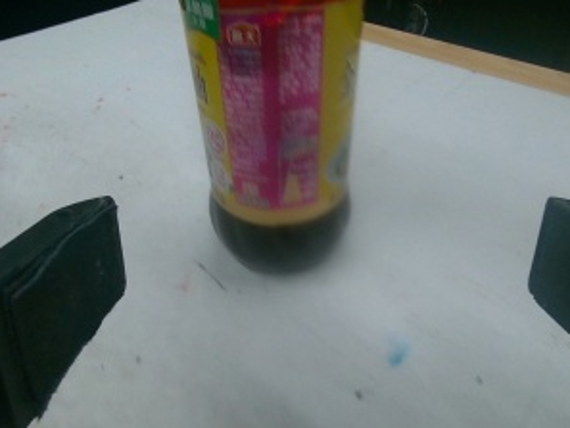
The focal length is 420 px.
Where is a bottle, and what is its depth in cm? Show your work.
Location: (285, 131)
Edge pixels: (200, 119), (352, 119)
Apparent size = 352 − 200 = 152 px
Real size ≈ 5.5 cm
Distance from the camera = focal length × real size ÷ apparent size = 420 × 5.5 ÷ 152 = 15.2 cm
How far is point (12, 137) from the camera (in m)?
0.28
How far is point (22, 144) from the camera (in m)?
0.28
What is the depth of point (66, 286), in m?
0.07
